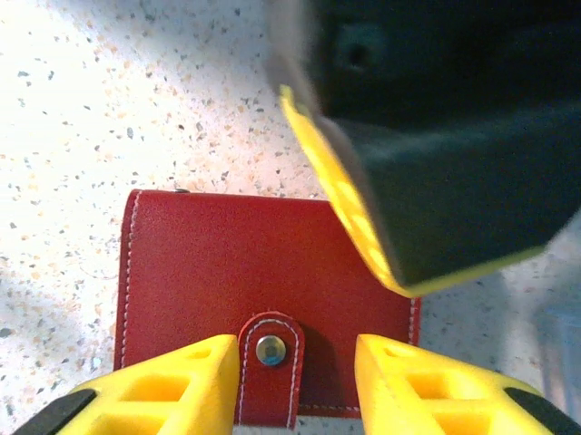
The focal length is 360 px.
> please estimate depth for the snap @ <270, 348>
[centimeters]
Somewhere near 11.4 cm.
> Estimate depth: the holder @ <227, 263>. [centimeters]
Approximately 12.0 cm.
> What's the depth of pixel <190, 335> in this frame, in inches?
Looks like 4.7 in.
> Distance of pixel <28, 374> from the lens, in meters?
That's 0.133 m.
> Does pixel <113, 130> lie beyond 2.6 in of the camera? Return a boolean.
True
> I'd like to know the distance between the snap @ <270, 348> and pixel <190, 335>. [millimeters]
Looks like 27 mm.
